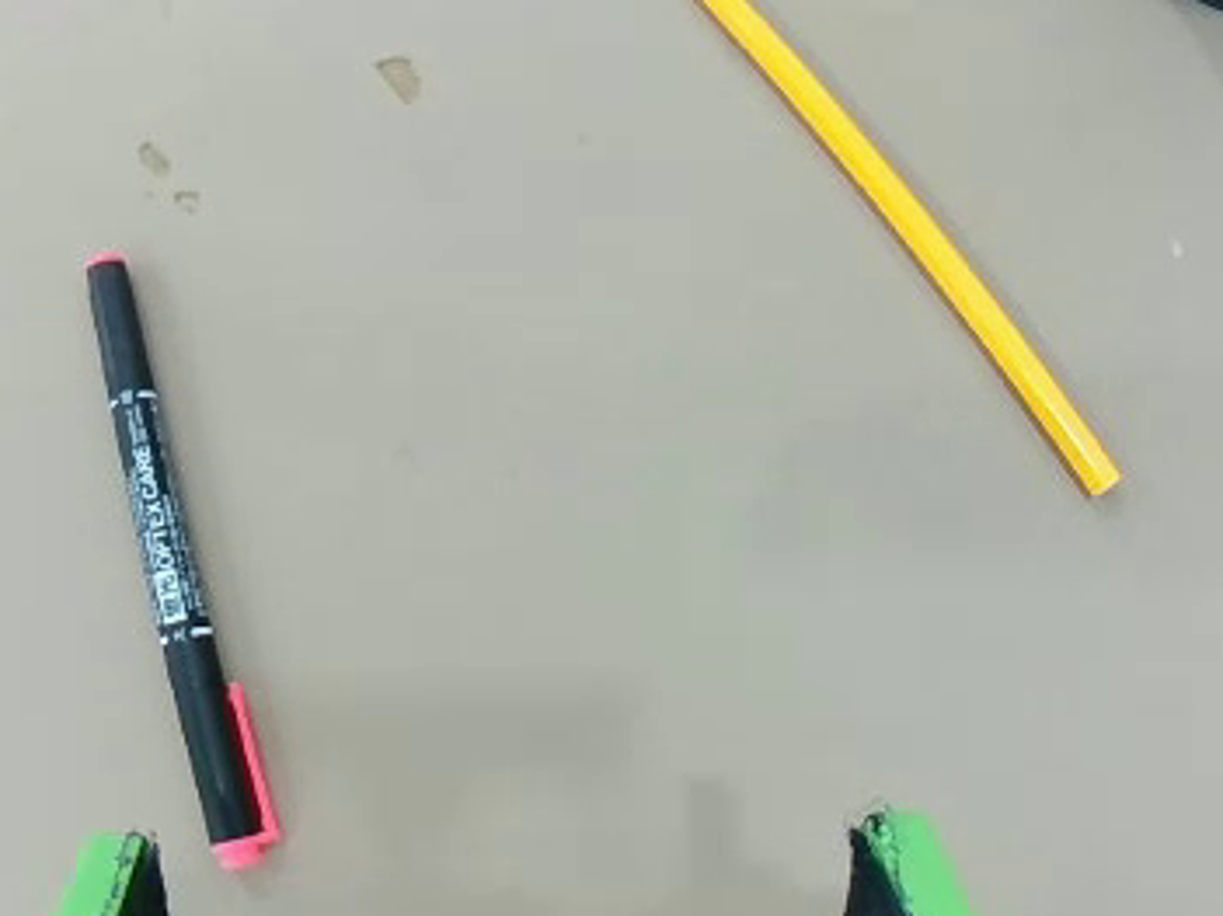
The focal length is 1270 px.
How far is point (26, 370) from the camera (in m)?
0.274
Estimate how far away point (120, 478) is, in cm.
26.7
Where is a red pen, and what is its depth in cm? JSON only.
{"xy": [172, 572], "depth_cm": 25.3}
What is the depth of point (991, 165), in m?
0.246
